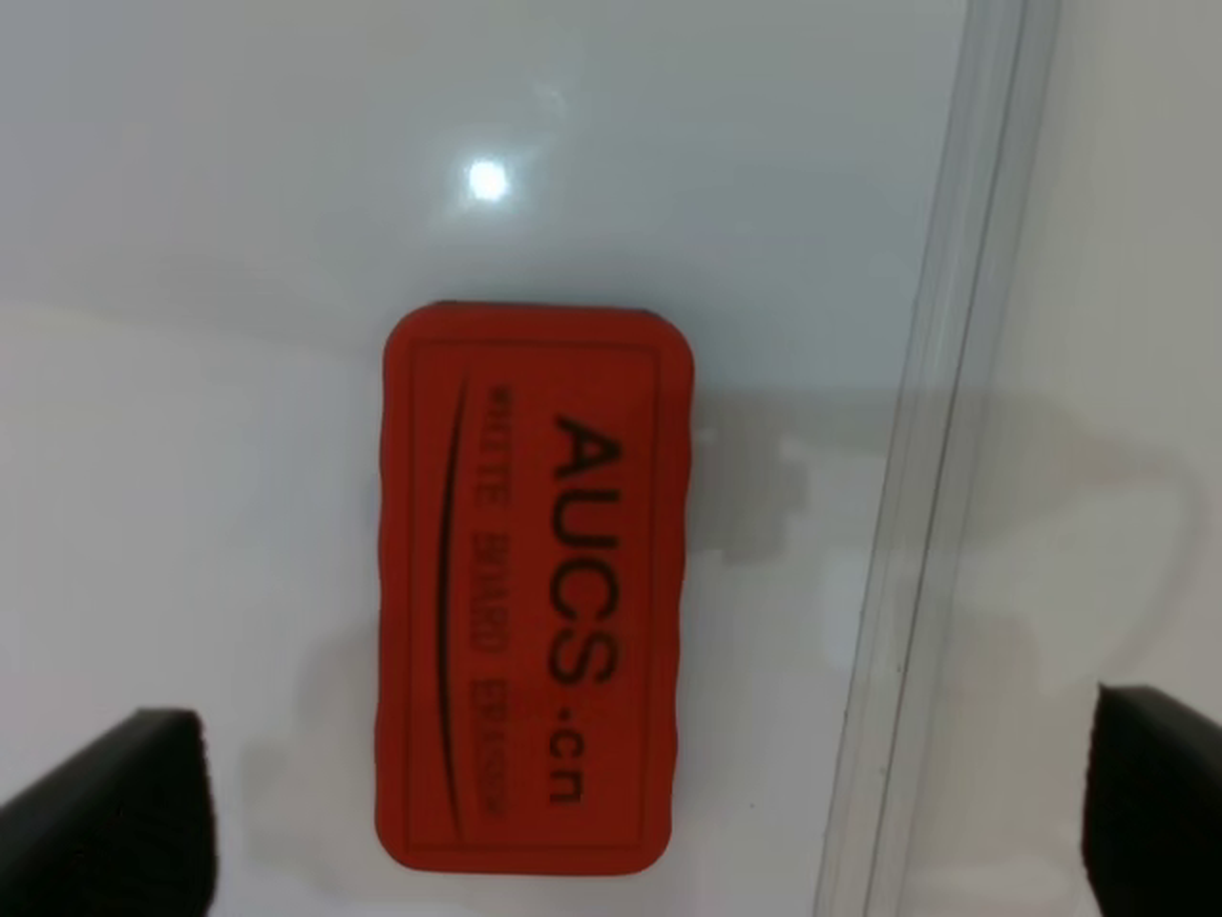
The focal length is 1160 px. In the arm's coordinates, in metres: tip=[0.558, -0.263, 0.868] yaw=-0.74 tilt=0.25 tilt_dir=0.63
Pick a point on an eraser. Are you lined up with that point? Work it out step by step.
Eraser: pixel (531, 581)
Where the gripper would land: (584, 537)
Offset right in the image ≈ -0.010 m
Offset up in the image ≈ -0.008 m
Image right, in the arm's axes = (cos(yaw), sin(yaw)) = (cos(-0.74), sin(-0.74)) = (0.738, -0.674)
Image up, in the arm's axes = (-sin(yaw), cos(yaw)) = (0.674, 0.738)
Move = offset right * image right + offset up * image up = -0.010 * (0.738, -0.674) + (-0.008) * (0.674, 0.738) = (-0.013, 0.001) m
Target = tip + move = (0.558, -0.263) + (-0.013, 0.001) = (0.545, -0.262) m
Length of the move = sqrt((-0.013)^2 + 0.001^2) = 0.013 m
Lined up (within 0.02 m)? 0.013 < 0.02, so yes
